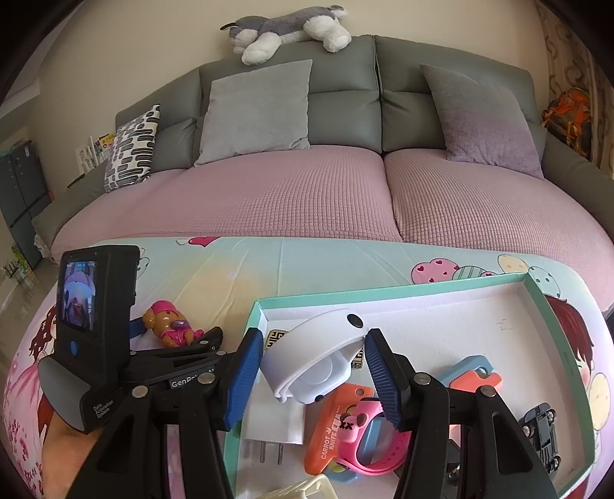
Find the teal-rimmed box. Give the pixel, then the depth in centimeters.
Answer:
[422,292], 19.5 centimeters

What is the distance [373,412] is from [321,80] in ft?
3.118

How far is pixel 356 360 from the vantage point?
0.175 m

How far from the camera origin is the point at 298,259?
279 mm

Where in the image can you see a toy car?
(543,434)

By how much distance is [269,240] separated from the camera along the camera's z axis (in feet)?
1.059

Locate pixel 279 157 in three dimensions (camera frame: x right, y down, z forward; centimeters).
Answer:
(-8.9, -31.3, 59.6)

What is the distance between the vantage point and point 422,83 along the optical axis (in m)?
0.578

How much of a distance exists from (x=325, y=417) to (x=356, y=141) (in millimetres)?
806

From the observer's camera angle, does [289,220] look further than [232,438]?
Yes

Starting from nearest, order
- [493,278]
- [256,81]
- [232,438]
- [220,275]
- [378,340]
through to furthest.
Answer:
1. [378,340]
2. [232,438]
3. [493,278]
4. [220,275]
5. [256,81]

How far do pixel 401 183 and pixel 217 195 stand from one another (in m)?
0.413

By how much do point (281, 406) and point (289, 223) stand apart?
0.286m

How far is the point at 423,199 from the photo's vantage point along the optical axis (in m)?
0.389

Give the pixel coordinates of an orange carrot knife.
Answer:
(334, 426)

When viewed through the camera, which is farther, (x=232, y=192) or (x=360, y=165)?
(x=360, y=165)

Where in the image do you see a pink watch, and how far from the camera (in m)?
(376, 438), 0.117 m

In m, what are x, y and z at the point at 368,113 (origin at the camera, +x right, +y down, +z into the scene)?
(0.200, -0.553, 0.675)

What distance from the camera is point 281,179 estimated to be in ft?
1.580

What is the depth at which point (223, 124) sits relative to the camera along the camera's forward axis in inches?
24.89

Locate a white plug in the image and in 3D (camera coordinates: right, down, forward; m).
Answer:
[274, 422], at (-0.023, 0.096, 0.127)

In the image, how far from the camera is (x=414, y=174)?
1.580 ft
